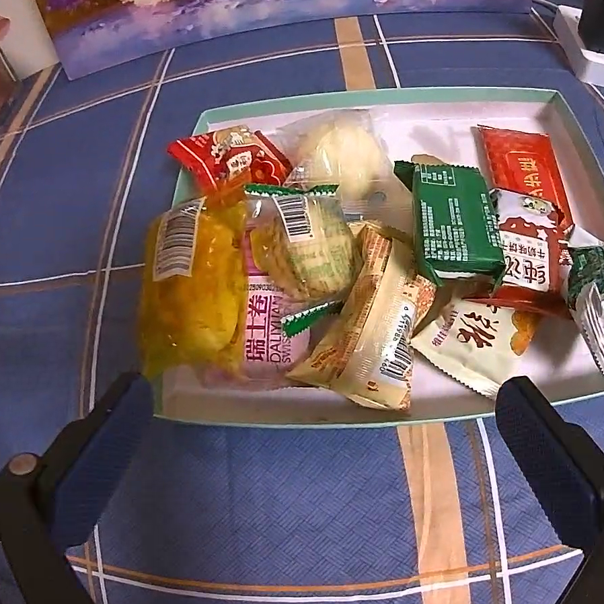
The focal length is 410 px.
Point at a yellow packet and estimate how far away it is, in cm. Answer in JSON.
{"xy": [192, 314], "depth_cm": 18.2}
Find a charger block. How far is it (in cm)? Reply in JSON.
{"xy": [595, 68], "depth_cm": 30.7}
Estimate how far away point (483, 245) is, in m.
0.179
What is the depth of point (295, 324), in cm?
20.1
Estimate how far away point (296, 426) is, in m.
0.186
